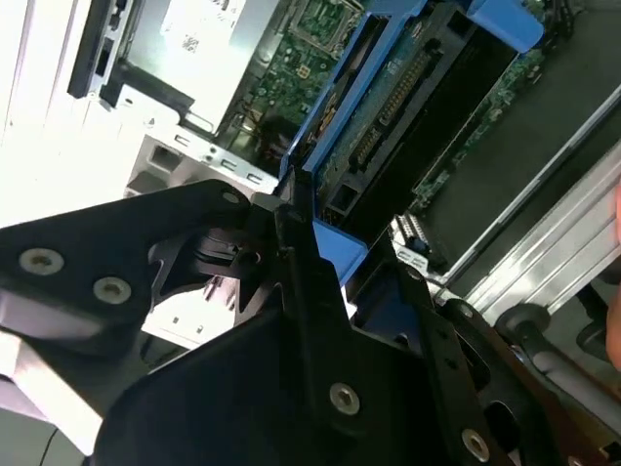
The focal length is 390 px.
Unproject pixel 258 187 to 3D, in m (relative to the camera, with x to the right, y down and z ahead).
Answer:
(-0.041, -0.036, 0.302)

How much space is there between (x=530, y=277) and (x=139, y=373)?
1.995 feet

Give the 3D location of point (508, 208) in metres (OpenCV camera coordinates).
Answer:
(0.162, -0.020, 0.317)

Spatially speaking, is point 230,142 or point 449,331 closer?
point 449,331

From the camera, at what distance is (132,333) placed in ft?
0.215

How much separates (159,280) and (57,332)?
0.032 meters

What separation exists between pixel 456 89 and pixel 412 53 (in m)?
0.017

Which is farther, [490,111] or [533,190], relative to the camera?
[490,111]

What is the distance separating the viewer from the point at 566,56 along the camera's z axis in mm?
366

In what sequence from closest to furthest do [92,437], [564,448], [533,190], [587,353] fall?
1. [92,437]
2. [564,448]
3. [533,190]
4. [587,353]

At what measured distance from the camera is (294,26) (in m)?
0.370

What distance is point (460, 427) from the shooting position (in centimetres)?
6.9

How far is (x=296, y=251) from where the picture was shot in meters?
0.095

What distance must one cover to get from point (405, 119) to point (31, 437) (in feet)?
4.663

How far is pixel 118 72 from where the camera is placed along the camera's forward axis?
0.266 meters

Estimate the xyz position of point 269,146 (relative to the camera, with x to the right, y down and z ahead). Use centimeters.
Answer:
(-3.3, -7.2, 32.0)

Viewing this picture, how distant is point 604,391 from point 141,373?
0.577 m

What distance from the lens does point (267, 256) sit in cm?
11.2

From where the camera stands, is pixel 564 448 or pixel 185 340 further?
pixel 185 340

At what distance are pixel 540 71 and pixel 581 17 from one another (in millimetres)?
58

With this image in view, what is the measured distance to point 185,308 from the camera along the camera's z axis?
59.0cm

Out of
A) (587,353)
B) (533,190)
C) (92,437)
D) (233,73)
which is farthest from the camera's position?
(587,353)

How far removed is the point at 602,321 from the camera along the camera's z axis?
0.697m
